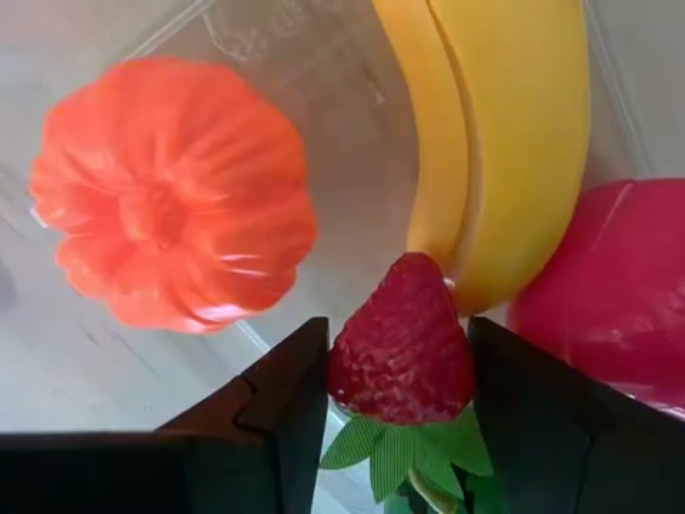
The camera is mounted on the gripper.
what is distance of the yellow banana @ x=504, y=129 to the camera
[a] 73 mm
[b] 145 mm
[c] 568 mm
[d] 287 mm
-> [a] 73 mm
In the actual world, the orange ribbed fruit @ x=169, y=193 is how far from the red strawberry @ x=401, y=356?
[a] 31 mm
[b] 76 mm
[c] 49 mm
[d] 20 mm
-> [c] 49 mm
What distance separates the red fruit @ x=667, y=309 from the camera?
[a] 79 mm
[b] 352 mm
[c] 166 mm
[d] 744 mm
-> [a] 79 mm
So which is further, the orange ribbed fruit @ x=169, y=193 or pixel x=397, y=244?
[a] pixel x=397, y=244
[b] the orange ribbed fruit @ x=169, y=193
-> [a] pixel x=397, y=244
